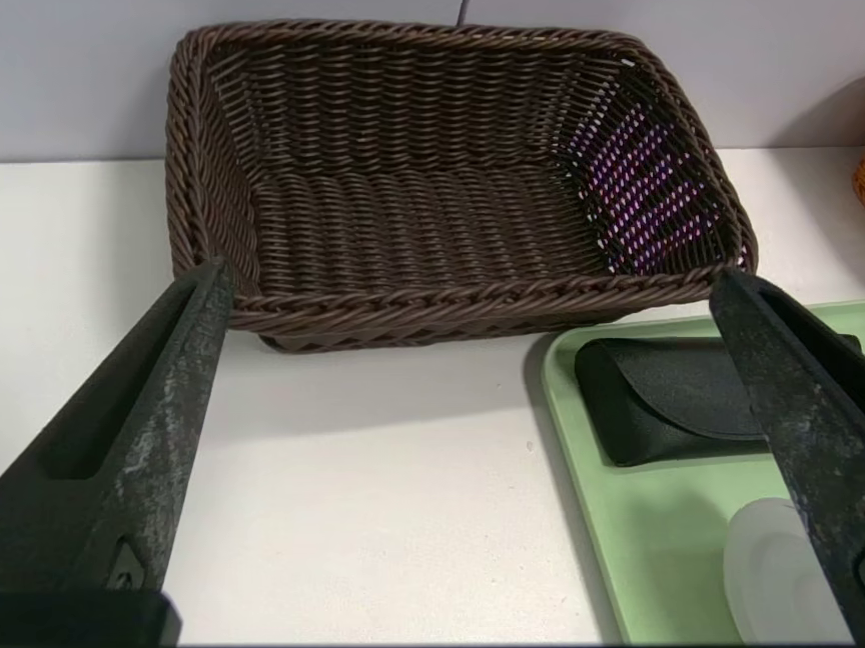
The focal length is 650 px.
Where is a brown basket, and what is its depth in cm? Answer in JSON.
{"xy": [440, 308], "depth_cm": 29.0}
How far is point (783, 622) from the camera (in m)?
0.301
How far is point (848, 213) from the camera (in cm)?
52.2
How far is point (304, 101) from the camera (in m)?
0.399
